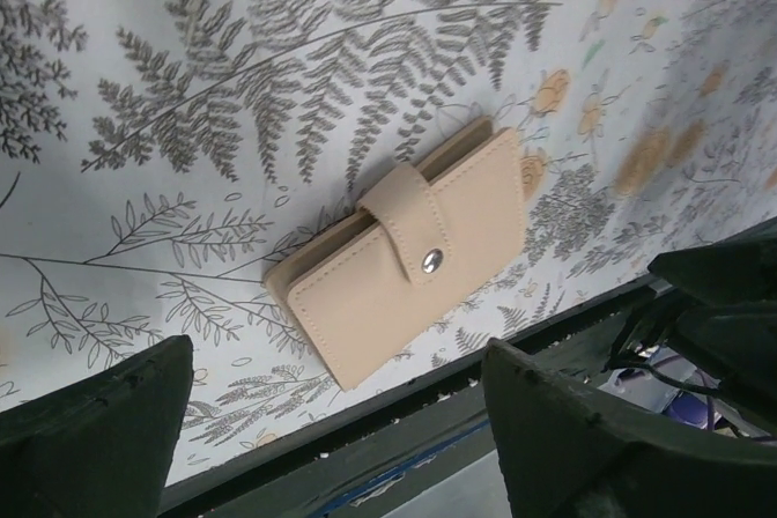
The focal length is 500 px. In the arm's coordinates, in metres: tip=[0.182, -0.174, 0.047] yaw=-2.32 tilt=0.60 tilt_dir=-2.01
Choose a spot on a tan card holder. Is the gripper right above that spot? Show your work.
Tan card holder: at (390, 268)
Spot straight below the gripper: (293, 299)
Offset right in the image: about 0.038 m
Offset up in the image: about -0.001 m
Image right, in the arm's axes = (cos(yaw), sin(yaw)) = (cos(-2.32), sin(-2.32)) = (-0.681, -0.732)
Image up, in the arm's axes = (-sin(yaw), cos(yaw)) = (0.732, -0.681)
Move = offset right * image right + offset up * image up = 0.038 * (-0.681, -0.732) + (-0.001) * (0.732, -0.681) = (-0.027, -0.027) m
Target = tip + move = (0.182, -0.174) + (-0.027, -0.027) = (0.155, -0.201) m
Length of the move = sqrt((-0.027)^2 + (-0.027)^2) = 0.038 m
Lined up (within 0.02 m)? 0.038 >= 0.02, so no
